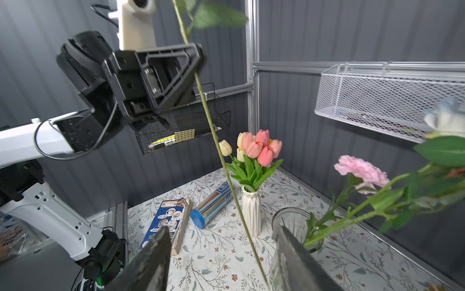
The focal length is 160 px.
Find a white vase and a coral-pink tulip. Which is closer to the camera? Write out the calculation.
White vase: pixel (251, 198), depth ~ 48.1 cm
Coral-pink tulip: pixel (265, 157), depth ~ 37.9 cm
Comparison: 37.9 < 48.1
Closer: coral-pink tulip
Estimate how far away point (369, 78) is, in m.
0.376
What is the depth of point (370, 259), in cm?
46.0
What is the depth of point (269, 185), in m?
0.752
